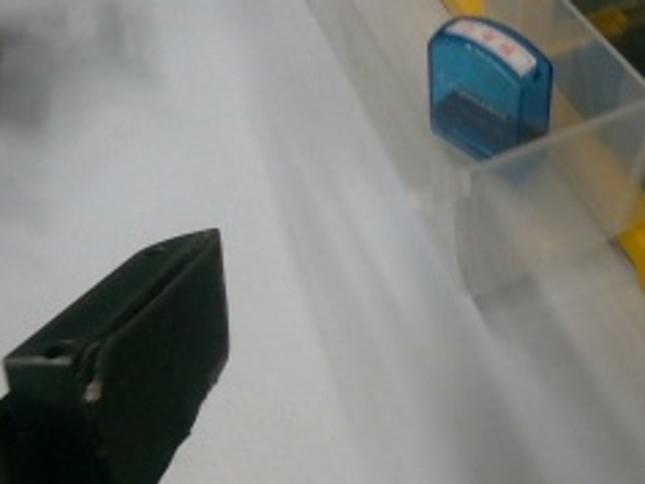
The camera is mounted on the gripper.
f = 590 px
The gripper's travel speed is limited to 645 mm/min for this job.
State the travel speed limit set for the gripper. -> The travel speed limit is 645 mm/min.
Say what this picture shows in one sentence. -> A dark gripper finger is seen above a pale surface, with a translucent blue object and a clear plastic container at the upper right.
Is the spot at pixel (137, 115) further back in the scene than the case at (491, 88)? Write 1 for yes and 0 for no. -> 1
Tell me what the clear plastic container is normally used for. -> Holding or storing items
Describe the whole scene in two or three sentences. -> A dark gripper finger reaches in from the lower left over a plain whitish surface. At the upper right, a small translucent blue object with a white label on top sits at a clear plastic container. Bits of yellow are visible around and behind the container.
